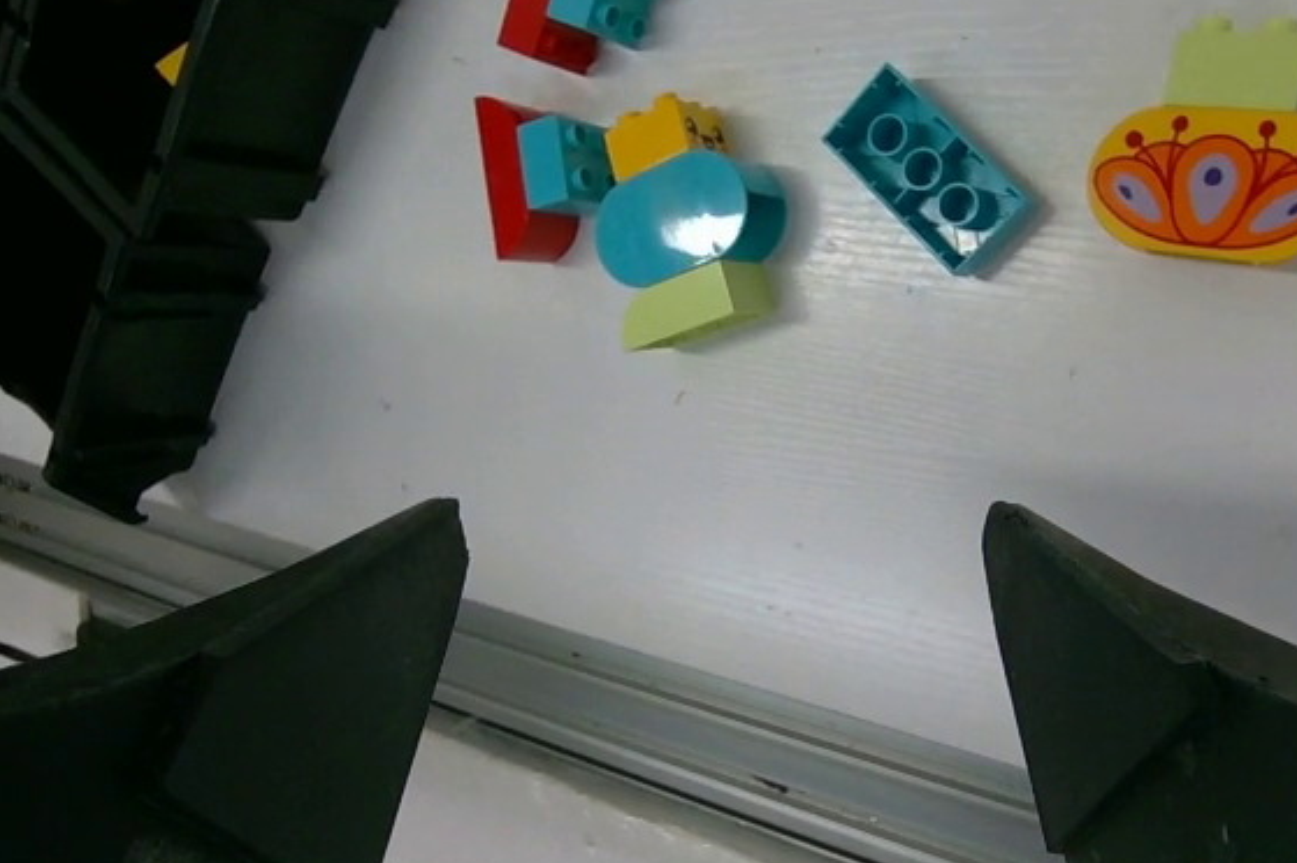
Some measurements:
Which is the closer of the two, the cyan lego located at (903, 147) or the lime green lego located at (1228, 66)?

the lime green lego

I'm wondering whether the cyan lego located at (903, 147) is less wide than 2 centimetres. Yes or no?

no

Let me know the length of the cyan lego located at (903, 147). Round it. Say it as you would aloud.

seven centimetres

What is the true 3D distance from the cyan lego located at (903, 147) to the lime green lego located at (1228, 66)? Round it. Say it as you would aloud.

nine centimetres

